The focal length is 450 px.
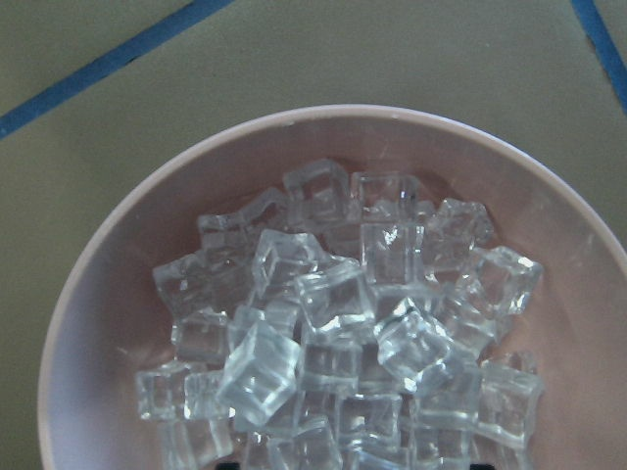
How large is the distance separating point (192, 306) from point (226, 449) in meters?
0.067

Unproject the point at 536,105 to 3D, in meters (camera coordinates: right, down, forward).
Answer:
(0.112, -0.065, 0.230)

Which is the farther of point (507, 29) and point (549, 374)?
point (507, 29)

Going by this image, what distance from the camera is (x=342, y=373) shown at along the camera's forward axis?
0.175m

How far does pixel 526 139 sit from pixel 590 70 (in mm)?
46

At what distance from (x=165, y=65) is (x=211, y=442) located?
7.25 inches

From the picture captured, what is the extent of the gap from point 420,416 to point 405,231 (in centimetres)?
7.3

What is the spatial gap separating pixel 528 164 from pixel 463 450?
0.117 m

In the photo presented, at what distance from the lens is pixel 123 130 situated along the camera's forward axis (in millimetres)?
236

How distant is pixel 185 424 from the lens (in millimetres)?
193

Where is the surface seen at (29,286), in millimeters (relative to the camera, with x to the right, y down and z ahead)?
(-154, 29, 245)

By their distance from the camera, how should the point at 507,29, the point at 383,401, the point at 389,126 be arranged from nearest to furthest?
the point at 389,126
the point at 383,401
the point at 507,29

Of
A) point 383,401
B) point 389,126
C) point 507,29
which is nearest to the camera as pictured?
point 389,126

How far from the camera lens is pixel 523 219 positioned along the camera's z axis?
0.167 metres

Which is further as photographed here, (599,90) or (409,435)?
(599,90)

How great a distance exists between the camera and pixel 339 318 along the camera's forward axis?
0.174 meters

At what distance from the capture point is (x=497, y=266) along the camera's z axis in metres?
0.174

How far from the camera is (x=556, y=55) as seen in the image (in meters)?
0.227

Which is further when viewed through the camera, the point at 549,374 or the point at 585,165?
the point at 585,165

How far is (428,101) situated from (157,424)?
198 millimetres

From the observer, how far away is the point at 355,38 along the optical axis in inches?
9.03

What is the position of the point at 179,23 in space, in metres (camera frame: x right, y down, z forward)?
(-0.069, -0.108, 0.231)

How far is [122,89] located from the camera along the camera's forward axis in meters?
0.234
